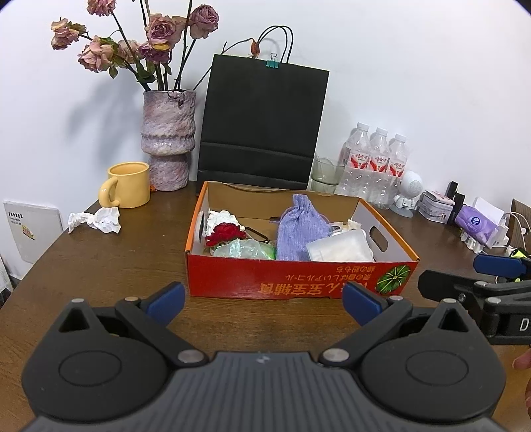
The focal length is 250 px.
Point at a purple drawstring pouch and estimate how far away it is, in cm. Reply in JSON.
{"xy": [301, 225], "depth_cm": 39.7}
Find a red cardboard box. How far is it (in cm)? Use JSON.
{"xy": [212, 276], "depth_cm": 28.2}
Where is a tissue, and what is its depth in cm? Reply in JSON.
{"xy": [104, 219], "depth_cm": 39.4}
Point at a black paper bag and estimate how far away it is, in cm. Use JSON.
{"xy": [262, 114], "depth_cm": 49.7}
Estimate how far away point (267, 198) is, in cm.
48.8
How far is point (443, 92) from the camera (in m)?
0.55
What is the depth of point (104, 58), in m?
0.31
